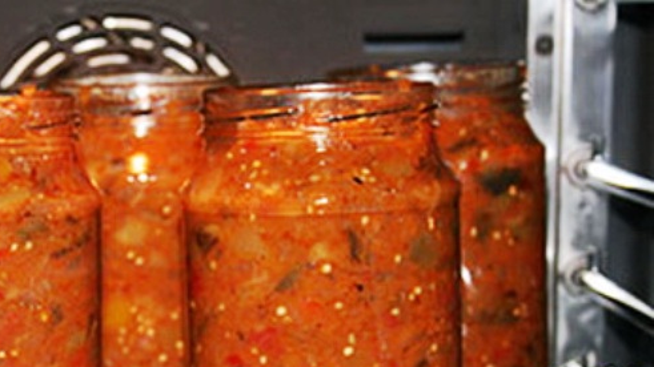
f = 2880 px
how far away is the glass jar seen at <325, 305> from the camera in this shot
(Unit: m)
1.036
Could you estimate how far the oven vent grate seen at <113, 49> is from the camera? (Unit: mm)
1263
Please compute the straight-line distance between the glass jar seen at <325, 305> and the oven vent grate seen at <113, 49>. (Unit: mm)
267
